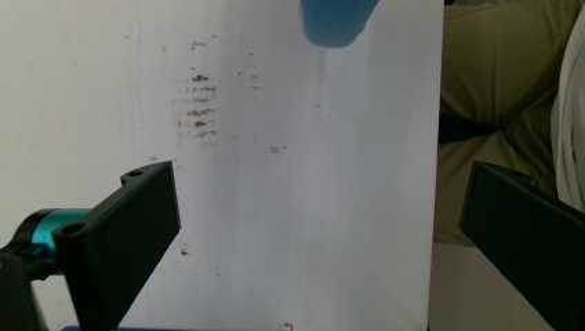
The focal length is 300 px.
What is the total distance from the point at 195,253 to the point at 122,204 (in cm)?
26.4

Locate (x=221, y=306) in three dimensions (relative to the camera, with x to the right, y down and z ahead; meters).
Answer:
(-0.076, 0.150, 0.317)

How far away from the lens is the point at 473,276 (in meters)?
0.95

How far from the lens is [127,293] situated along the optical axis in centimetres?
7.2

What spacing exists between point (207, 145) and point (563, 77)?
0.43 metres

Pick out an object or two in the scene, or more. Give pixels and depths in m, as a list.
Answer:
- bottle [334,21]: 0.293 m
- paper [297,171]: 0.305 m

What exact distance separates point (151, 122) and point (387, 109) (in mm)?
238

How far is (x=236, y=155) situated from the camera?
305mm

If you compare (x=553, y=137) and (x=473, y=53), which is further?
(x=473, y=53)

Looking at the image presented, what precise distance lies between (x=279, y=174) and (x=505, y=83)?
34.5cm

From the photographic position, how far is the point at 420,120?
0.30 m

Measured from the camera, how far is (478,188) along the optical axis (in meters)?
0.09

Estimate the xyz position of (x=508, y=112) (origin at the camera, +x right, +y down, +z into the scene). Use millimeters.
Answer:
(313, -77, 431)

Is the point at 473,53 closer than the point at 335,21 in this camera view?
No

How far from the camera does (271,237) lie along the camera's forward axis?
310mm

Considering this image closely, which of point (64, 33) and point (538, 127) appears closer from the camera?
point (64, 33)

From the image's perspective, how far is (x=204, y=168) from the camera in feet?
1.01

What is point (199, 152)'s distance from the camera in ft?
1.00
